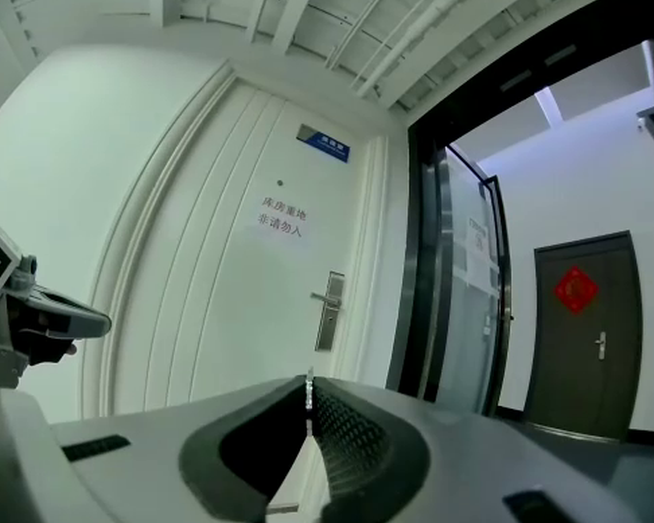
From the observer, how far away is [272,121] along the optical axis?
88.9cm

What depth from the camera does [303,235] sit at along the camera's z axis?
84.3 cm

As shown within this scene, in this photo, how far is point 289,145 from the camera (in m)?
0.903

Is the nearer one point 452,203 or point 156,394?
point 156,394

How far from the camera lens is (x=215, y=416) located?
0.056 m

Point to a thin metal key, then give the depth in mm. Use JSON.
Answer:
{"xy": [308, 383], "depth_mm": 95}

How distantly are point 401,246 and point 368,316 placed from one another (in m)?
0.428

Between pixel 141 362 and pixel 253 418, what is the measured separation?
764 mm

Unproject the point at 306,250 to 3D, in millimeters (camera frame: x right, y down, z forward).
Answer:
(-85, -45, 837)

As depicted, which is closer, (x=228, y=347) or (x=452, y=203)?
(x=228, y=347)

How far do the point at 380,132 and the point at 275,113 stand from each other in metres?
0.667

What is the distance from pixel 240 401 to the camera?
6.9cm

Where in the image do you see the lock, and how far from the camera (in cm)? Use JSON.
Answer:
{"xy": [331, 309], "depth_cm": 82.5}

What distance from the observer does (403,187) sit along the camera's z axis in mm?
1157

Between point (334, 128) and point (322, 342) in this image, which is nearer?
point (322, 342)

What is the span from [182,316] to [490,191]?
219.5 centimetres

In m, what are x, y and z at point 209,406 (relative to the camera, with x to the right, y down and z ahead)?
(-0.047, 0.058, 0.062)

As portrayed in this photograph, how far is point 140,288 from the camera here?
52.0 centimetres

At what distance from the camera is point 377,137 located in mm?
1161
